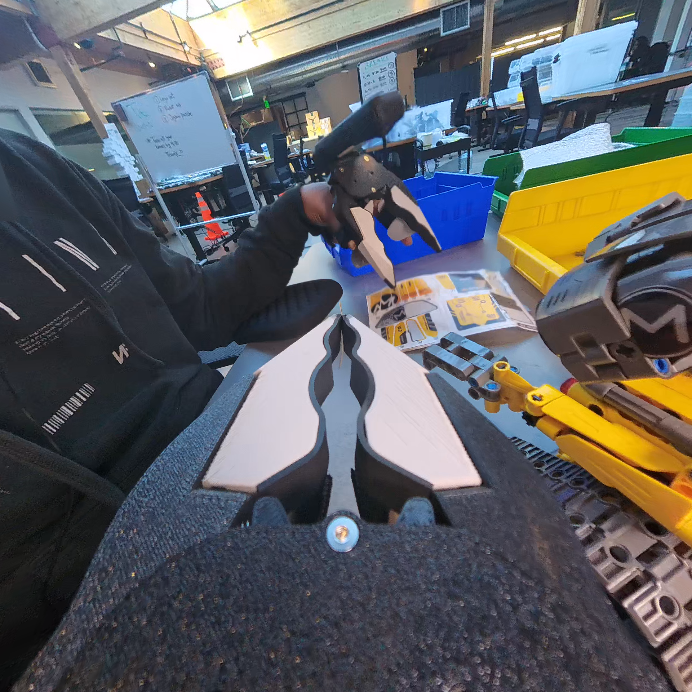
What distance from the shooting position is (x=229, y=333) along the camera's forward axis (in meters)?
0.44

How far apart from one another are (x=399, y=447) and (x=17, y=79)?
7.27 metres

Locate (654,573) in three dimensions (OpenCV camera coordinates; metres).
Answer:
(0.096, 0.071, 0.091)

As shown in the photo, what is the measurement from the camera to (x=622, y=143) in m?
0.57

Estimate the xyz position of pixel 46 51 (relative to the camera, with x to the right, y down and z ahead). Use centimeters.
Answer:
(-411.8, -404.9, 399.5)

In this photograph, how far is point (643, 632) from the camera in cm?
8.5

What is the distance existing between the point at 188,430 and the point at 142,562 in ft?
0.10

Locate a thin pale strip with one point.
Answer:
(341, 352)

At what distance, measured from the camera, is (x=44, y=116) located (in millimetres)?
4370

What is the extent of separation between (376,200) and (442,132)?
2.58m

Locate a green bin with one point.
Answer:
(599, 164)

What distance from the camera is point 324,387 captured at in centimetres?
10.3

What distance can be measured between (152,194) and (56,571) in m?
4.09

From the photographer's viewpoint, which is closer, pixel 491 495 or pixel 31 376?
pixel 491 495

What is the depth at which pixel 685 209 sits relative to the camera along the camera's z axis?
9.8 cm

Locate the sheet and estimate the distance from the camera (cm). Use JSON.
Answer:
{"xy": [449, 307], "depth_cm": 35.8}

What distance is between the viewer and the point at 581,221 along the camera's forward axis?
0.41 m

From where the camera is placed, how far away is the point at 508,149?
11.645ft

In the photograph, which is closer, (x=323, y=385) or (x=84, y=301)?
(x=323, y=385)
